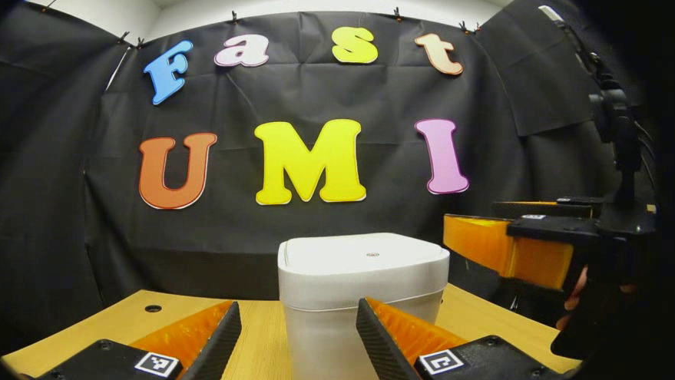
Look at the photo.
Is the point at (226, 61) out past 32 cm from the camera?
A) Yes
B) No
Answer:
A)
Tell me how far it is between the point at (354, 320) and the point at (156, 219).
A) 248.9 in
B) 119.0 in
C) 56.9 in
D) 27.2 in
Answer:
D)
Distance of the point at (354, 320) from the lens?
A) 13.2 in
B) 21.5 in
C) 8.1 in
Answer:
C)
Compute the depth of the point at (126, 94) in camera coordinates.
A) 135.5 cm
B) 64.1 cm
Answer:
B)
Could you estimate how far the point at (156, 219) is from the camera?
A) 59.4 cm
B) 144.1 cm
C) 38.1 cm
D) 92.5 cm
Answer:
A)
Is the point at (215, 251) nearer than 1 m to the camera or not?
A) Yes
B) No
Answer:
A)
